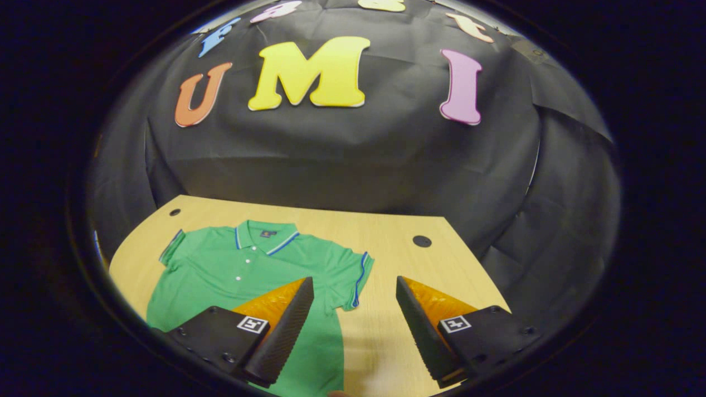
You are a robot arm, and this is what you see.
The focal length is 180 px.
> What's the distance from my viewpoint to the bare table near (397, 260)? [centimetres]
Roughly 37.4 centimetres.
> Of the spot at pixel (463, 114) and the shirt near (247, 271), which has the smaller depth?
The shirt near (247, 271).
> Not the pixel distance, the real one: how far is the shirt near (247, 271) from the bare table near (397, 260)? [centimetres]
Roughly 32.8 centimetres.
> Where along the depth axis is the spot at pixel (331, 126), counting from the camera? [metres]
Roughly 0.448 metres.
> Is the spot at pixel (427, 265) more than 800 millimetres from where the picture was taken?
No.
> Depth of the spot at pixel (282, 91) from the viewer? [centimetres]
Roughly 39.9 centimetres.
